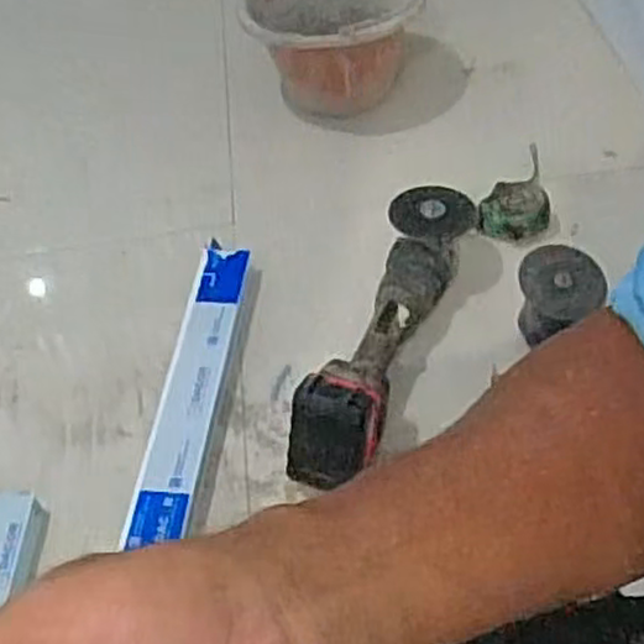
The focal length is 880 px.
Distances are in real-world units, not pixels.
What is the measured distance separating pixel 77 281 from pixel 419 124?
1.714 feet

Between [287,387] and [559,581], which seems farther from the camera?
[287,387]

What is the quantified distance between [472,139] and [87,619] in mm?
1087

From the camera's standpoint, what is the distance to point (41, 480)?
0.93 m

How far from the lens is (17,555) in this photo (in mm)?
884

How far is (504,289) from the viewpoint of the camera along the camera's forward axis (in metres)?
1.05

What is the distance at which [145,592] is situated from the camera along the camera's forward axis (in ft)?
0.86

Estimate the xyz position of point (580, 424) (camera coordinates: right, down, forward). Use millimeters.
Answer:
(103, 41, 359)

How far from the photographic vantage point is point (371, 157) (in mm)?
1235

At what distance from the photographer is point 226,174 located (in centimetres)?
120.1

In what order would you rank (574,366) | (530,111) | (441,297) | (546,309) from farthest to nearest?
(530,111) > (441,297) > (546,309) > (574,366)

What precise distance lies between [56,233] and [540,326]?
650 millimetres

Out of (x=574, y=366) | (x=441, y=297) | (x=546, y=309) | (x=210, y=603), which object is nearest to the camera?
(x=210, y=603)

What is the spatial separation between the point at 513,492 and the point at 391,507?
0.169 ft

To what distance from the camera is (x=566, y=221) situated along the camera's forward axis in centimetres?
109.4

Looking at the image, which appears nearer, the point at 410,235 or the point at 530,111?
the point at 410,235

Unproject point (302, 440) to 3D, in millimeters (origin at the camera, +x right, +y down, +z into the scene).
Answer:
(-19, 115, 872)

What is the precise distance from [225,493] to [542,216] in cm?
51.5

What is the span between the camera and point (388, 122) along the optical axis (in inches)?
48.87

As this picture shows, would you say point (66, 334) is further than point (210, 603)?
Yes

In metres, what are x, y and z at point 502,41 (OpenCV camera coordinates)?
(0.271, -0.421, 1.301)

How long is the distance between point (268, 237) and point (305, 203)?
0.236 feet

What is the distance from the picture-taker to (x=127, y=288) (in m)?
1.18
